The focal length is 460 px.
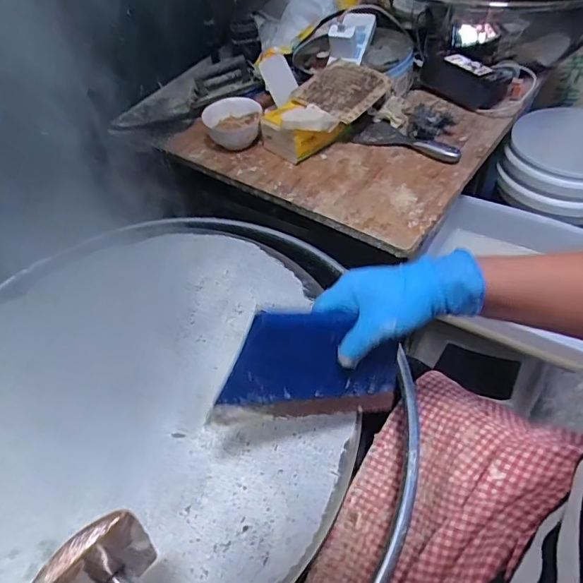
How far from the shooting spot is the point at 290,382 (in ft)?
1.411

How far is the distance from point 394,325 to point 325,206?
44.1cm

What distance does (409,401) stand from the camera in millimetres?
563

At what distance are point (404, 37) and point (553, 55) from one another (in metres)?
0.325

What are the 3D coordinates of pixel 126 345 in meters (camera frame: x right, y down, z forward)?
(-0.219, 0.072, 0.614)

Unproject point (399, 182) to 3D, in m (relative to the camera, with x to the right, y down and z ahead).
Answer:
(0.195, -0.196, 0.831)

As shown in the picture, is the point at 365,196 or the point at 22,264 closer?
the point at 365,196

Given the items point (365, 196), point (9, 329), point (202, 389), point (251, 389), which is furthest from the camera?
point (365, 196)

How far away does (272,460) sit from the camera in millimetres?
506

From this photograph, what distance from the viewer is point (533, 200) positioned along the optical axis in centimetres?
110.0

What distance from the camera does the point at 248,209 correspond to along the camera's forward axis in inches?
44.15

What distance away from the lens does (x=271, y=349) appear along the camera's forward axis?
400 millimetres

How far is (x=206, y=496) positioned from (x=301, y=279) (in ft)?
1.025

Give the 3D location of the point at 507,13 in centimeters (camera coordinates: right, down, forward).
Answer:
(41.7, -53.7, 89.0)

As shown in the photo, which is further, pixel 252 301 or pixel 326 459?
pixel 252 301

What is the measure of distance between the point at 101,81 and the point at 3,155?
304 millimetres

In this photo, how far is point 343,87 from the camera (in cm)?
91.6

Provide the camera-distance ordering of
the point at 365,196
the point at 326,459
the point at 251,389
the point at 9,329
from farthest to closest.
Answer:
the point at 365,196, the point at 9,329, the point at 326,459, the point at 251,389

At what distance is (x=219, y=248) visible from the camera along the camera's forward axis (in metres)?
0.720

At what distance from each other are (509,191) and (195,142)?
759mm

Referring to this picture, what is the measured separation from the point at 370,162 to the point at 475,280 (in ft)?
1.812

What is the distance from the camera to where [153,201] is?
117.8 cm

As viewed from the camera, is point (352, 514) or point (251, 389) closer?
point (251, 389)
